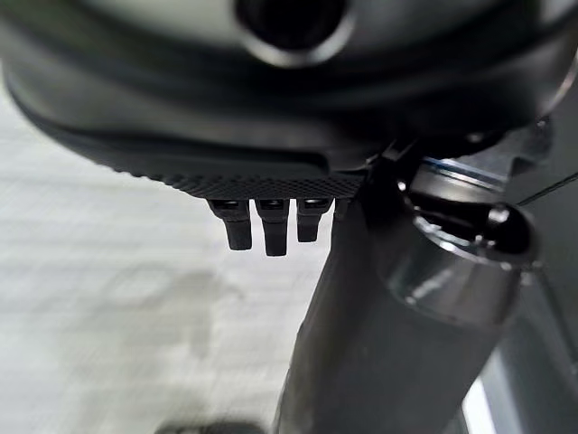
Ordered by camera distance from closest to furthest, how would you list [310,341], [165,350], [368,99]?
[368,99]
[310,341]
[165,350]

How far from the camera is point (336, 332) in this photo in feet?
0.245

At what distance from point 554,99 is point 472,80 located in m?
0.022

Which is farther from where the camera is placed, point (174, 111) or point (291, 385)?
point (291, 385)

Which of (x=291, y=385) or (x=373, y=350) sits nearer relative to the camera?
(x=373, y=350)

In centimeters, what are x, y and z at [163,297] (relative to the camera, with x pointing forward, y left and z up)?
(58.2, 29.4, -14.7)

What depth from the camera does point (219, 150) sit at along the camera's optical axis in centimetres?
6.2

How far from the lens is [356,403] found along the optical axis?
7.5cm

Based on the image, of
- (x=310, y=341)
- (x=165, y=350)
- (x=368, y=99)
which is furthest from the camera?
(x=165, y=350)

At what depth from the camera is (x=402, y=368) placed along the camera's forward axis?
0.064 metres

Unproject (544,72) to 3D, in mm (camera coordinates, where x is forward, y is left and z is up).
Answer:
(46, -41, 26)

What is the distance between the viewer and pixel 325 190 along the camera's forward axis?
0.089 meters

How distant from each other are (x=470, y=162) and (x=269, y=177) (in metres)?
0.051

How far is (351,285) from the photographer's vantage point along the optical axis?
0.070 meters

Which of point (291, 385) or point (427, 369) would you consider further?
point (291, 385)

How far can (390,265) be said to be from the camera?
6.1 centimetres

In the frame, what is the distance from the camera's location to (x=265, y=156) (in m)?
0.064

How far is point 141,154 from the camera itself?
62mm

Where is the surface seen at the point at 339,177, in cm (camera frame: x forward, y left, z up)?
(7.8, -1.1, 1.4)

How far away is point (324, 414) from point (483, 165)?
0.082m

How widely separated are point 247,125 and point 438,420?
0.272ft

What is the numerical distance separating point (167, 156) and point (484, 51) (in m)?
0.064

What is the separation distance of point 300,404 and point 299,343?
0.019 metres
